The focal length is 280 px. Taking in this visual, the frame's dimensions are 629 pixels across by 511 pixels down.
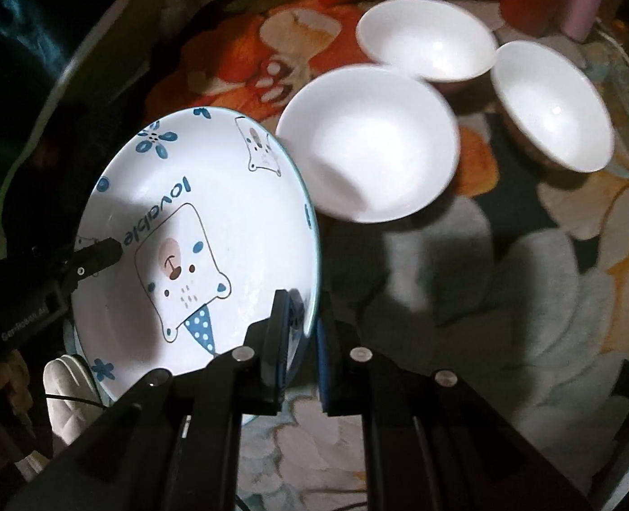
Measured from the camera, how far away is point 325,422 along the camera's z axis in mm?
178

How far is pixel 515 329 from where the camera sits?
152 mm

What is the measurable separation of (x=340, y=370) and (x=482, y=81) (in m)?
0.254

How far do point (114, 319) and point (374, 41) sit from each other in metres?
0.287

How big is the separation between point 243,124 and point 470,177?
0.519ft

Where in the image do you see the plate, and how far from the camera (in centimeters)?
[195, 236], 15.2 centimeters

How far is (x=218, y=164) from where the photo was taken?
0.480 ft

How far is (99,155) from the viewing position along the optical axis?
0.288 m

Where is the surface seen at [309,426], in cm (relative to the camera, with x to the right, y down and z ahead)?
(-0.2, 12.9, 18.0)

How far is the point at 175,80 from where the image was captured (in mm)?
267

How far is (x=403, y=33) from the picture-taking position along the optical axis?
0.565 ft

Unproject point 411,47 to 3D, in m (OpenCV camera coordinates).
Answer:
(0.087, -0.175, 0.177)

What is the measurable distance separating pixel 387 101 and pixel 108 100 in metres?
0.423

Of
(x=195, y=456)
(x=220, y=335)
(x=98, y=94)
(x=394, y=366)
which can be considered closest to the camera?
(x=195, y=456)

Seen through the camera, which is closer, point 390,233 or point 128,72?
point 390,233

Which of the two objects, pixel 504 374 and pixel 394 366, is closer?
pixel 394 366

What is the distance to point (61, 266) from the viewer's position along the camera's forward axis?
11.2 centimetres

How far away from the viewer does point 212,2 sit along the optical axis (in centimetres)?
28.0
